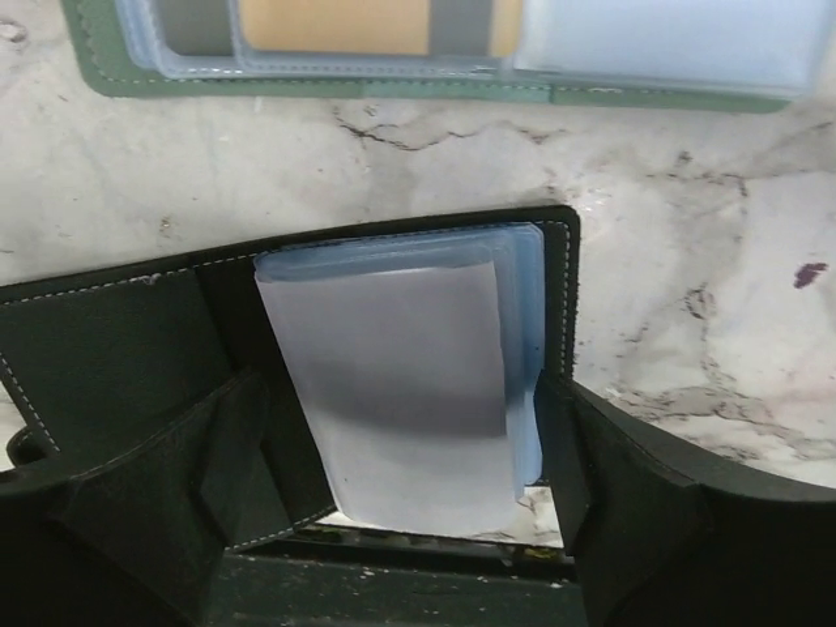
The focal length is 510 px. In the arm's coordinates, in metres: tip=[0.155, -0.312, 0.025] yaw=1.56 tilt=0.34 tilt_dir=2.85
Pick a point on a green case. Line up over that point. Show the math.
Green case: pixel (109, 71)
Where the gripper would land: (399, 384)
Gap right in the picture ≈ -0.057 m
Gap up in the picture ≈ 0.083 m
Picture right, in the arm's axes = (cos(yaw), sin(yaw)) = (cos(1.56), sin(1.56)) = (0.011, 1.000)
Picture up, in the arm's axes = (-sin(yaw), cos(yaw)) = (-1.000, 0.011)
Move = gap right · picture right + gap up · picture up = -0.057 · (0.011, 1.000) + 0.083 · (-1.000, 0.011) = (-0.084, -0.056) m
New position = tip + move = (0.155, -0.312) + (-0.084, -0.056) = (0.071, -0.368) m
Distance to move = √((-0.084)² + (-0.056)²) = 0.101 m
Already lined up (within 0.02 m)? 0.101 ≥ 0.02, so no
